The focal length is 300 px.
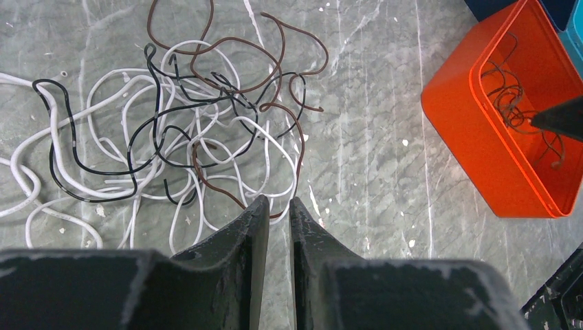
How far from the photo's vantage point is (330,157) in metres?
0.244

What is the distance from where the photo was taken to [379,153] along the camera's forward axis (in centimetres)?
26.9

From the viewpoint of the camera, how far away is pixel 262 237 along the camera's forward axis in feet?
0.385

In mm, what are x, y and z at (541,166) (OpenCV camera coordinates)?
(313, -1, 365)

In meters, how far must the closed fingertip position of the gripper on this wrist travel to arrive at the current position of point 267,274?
0.082

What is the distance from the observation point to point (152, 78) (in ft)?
0.624

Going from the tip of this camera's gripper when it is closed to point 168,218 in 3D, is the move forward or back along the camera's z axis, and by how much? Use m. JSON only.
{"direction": "forward", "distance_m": 0.034}

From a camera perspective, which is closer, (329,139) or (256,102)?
(256,102)

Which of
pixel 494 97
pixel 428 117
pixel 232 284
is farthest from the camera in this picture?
pixel 494 97

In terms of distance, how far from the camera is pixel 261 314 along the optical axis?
0.201 m

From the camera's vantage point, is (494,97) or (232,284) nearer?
(232,284)

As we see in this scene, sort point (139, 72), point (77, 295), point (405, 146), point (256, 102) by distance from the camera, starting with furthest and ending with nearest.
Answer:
point (405, 146), point (256, 102), point (139, 72), point (77, 295)

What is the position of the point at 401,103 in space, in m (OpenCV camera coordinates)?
(0.109, -0.063, 0.291)

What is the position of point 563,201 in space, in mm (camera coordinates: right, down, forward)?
(286, 37, 308)

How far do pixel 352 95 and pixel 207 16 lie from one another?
0.134 meters

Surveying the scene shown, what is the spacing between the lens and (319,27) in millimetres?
259

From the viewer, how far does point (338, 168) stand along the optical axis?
0.809 feet

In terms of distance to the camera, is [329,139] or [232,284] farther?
[329,139]

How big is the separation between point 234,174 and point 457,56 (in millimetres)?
275

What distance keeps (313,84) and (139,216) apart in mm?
163

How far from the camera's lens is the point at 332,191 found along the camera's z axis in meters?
0.240

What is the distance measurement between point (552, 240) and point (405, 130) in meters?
0.283

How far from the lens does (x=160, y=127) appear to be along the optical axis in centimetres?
18.8

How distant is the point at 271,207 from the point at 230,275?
0.150 meters

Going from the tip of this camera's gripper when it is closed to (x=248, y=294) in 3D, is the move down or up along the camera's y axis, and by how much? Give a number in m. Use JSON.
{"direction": "down", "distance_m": 0.017}

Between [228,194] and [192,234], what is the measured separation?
0.034m

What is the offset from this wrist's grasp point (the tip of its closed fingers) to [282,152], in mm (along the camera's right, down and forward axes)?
(0, -28, 76)
